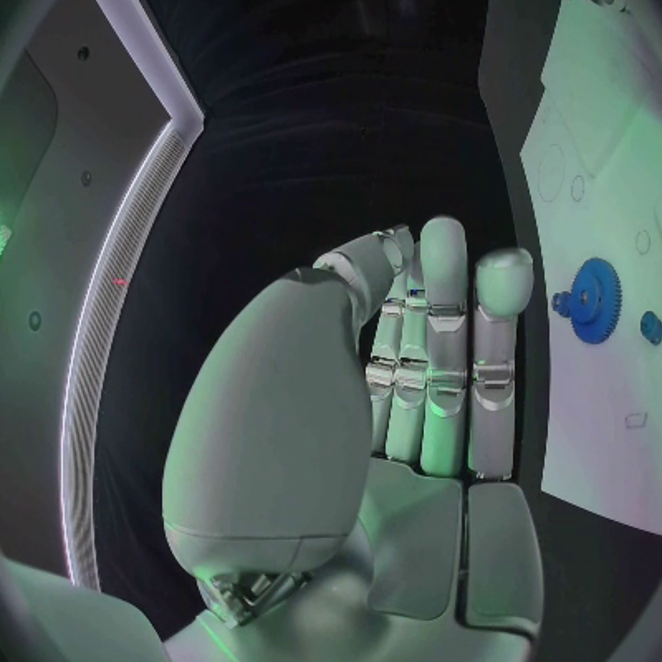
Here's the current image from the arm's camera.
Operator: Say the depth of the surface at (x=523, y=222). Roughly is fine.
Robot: 10 inches
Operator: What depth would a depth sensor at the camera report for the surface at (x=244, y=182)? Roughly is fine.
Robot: 36 inches
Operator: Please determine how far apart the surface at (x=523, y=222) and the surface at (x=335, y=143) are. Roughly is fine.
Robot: 32 inches
